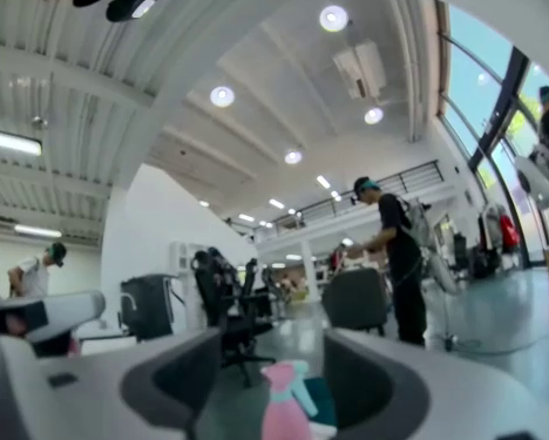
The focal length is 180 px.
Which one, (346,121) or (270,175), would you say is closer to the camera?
(346,121)

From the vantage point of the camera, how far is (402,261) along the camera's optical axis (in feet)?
3.656

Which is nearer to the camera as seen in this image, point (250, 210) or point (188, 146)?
point (188, 146)

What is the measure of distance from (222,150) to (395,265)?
23.903 ft

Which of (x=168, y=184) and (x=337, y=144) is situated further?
(x=337, y=144)

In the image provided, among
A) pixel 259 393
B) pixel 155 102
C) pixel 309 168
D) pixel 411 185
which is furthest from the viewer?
pixel 309 168

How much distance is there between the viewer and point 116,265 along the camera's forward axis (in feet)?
6.503

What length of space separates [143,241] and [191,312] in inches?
66.25

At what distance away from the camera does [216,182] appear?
8.418 metres

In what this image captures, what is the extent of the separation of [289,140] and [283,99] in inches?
75.34

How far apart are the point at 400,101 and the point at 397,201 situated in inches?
207.30

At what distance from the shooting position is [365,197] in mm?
1428

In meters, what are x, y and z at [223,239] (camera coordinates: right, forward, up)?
(-1.445, 4.809, -0.548)

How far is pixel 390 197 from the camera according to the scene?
1238 millimetres

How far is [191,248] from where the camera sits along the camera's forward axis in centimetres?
363.8

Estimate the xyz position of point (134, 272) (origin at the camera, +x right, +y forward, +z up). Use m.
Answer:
(-2.396, 2.394, -0.840)

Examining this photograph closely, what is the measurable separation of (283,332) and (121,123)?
3.977 m

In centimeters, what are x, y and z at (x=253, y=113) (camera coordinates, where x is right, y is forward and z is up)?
(-67.7, 567.7, 371.0)

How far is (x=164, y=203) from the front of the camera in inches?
140.94

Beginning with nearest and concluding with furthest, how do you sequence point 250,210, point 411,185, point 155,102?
point 155,102 < point 411,185 < point 250,210

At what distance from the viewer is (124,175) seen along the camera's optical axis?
6.734 feet

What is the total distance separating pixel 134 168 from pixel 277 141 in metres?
5.897

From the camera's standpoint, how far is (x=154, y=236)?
306.2cm
